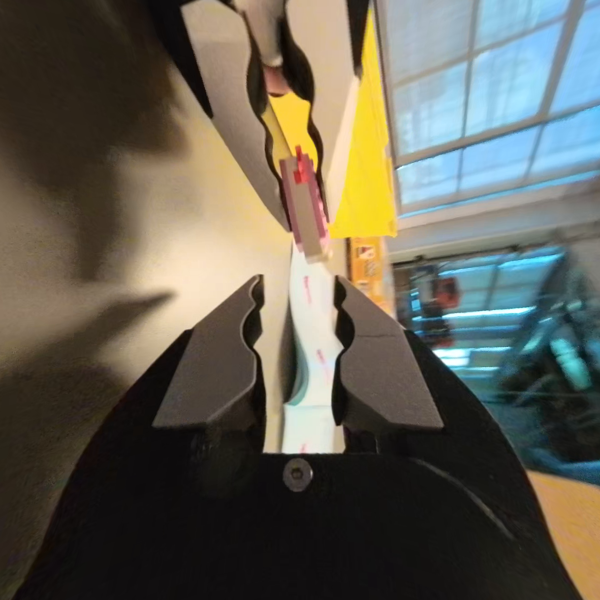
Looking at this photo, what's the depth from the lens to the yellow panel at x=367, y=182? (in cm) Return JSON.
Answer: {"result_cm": 30.7}
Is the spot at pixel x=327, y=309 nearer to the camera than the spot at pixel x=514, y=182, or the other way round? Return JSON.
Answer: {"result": "spot at pixel x=327, y=309"}
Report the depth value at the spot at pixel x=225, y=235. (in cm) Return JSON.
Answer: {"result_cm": 18.1}
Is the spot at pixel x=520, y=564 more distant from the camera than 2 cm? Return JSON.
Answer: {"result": true}
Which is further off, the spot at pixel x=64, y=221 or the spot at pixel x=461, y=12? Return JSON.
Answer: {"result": "spot at pixel x=461, y=12"}
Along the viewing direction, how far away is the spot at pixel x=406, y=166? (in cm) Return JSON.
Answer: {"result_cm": 298.3}
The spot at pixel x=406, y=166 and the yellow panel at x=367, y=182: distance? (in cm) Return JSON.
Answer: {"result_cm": 325.6}
